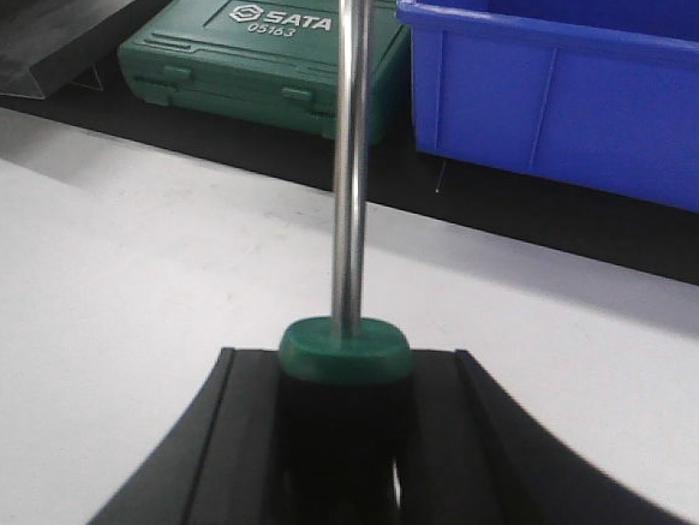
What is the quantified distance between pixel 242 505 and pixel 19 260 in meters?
0.66

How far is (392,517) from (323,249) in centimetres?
53.0

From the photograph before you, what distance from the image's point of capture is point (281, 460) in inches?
3.71

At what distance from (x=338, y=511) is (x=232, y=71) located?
0.64m

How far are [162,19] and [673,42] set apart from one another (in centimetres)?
58.5

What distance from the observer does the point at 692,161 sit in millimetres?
536

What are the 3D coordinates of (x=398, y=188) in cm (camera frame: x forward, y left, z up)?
(66.0, -5.4, 8.3)

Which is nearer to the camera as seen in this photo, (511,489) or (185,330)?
(511,489)

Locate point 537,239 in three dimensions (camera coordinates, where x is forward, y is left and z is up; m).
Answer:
(0.614, -0.193, 0.024)

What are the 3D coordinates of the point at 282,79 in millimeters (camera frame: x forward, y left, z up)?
(656, 74, 204)

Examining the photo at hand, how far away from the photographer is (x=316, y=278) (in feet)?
1.98

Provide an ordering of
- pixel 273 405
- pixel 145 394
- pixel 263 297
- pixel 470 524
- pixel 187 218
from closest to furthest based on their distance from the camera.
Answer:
1. pixel 470 524
2. pixel 273 405
3. pixel 145 394
4. pixel 263 297
5. pixel 187 218

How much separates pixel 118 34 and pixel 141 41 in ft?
0.19

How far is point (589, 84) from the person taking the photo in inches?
20.52

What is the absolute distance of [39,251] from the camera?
2.115ft

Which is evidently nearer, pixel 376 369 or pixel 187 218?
pixel 376 369

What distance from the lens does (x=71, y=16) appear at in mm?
887

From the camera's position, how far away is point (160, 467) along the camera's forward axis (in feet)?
0.27

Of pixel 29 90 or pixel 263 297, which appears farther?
pixel 29 90

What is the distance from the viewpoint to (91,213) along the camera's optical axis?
682 mm

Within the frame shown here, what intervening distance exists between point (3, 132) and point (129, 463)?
0.54m

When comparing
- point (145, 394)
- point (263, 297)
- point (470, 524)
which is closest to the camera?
point (470, 524)

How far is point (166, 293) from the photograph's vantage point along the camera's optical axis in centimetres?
59.9
